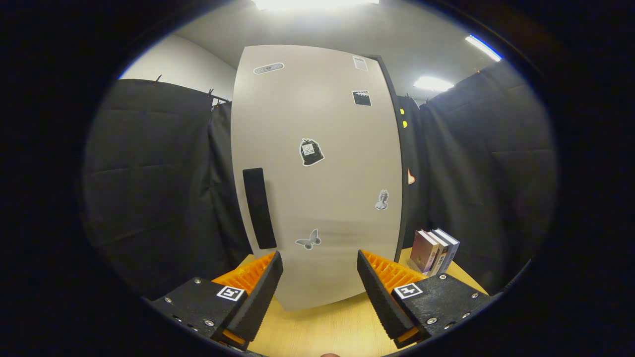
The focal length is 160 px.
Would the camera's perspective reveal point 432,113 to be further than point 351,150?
Yes

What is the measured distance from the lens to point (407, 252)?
2.324 ft

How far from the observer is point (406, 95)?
1.121m

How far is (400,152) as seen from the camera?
0.324 m

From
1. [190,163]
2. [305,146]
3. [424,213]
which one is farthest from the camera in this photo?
[424,213]

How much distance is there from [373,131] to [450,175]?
94.0 centimetres

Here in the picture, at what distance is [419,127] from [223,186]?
1545 millimetres

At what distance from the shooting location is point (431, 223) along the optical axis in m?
1.030

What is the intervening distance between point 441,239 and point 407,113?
117.3cm

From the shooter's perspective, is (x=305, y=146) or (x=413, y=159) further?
(x=413, y=159)

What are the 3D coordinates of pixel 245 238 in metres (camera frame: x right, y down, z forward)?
(-0.470, 0.405, 0.837)

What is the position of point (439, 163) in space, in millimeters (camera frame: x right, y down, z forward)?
(867, -150, 936)

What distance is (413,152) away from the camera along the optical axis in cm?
110.7

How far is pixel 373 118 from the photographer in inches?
11.76

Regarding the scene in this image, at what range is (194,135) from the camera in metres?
0.703

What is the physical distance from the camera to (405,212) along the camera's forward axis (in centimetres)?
34.5

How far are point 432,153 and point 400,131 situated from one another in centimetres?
97.2

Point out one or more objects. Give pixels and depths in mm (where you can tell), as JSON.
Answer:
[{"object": "books", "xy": [432, 249], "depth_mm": 438}, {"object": "smooth wooden table", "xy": [337, 327]}, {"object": "dark upright bar", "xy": [259, 208]}, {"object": "cabinet door", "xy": [317, 173]}]
